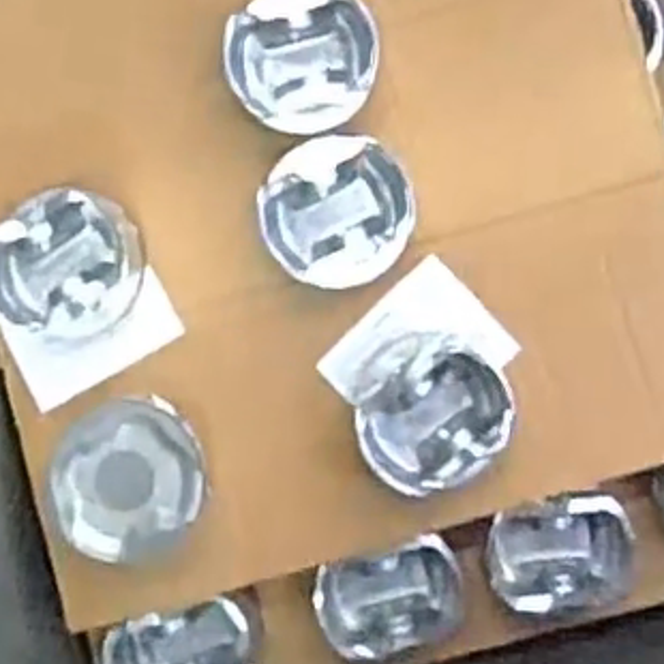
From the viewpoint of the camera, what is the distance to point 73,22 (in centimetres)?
79.1

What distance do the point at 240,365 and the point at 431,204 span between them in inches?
6.49

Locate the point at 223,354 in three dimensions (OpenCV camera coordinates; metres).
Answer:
(-0.071, 0.014, 0.804)

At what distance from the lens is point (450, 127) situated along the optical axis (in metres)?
0.80

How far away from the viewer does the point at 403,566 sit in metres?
0.87

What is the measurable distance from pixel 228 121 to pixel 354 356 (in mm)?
175

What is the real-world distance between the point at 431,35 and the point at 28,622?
1.484ft

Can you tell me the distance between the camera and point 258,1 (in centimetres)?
75.6

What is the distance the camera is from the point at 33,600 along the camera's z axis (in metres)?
0.80

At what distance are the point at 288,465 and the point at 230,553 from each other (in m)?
0.07

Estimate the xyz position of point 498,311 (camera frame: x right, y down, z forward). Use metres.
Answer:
(0.111, -0.014, 0.816)

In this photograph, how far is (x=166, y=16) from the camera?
784 mm

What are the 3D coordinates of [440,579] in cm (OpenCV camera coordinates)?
(7.4, 16.7, 86.4)

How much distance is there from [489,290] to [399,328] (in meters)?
0.07

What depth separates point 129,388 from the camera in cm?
80.5

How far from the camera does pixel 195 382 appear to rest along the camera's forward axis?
80.7cm

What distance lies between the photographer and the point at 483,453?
2.529 feet

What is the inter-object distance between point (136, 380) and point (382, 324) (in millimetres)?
165
